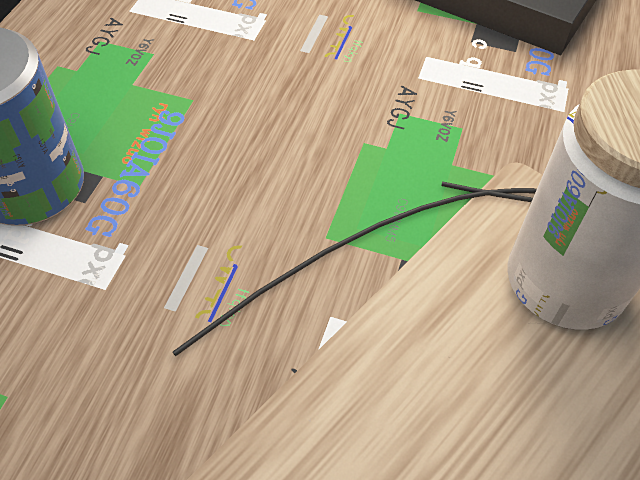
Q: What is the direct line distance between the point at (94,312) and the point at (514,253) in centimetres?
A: 26.1
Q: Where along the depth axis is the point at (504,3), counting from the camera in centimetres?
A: 57.0
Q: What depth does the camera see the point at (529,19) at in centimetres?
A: 56.8
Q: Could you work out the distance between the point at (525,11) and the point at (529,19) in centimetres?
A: 0.8
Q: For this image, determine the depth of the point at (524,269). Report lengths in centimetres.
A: 41.7
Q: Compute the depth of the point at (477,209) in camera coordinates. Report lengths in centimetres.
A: 48.2
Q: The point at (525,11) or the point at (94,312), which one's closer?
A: point at (94,312)
